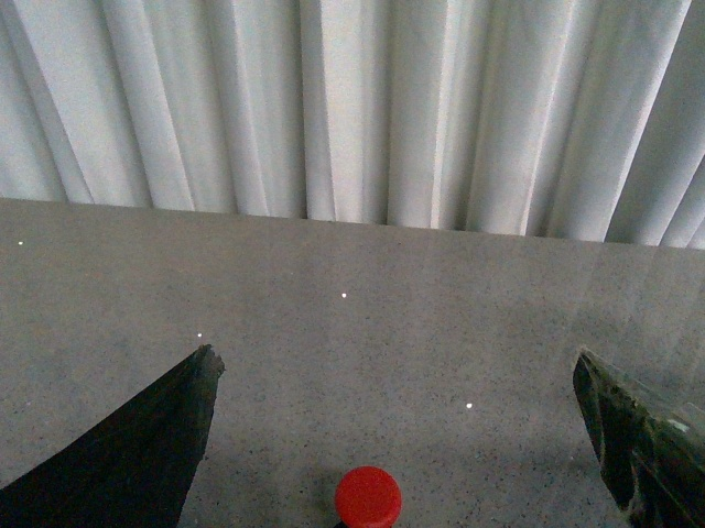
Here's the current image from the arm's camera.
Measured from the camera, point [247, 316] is 50.8 centimetres away.
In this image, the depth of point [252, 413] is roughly 38.8 centimetres.
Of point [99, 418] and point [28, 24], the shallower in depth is point [99, 418].
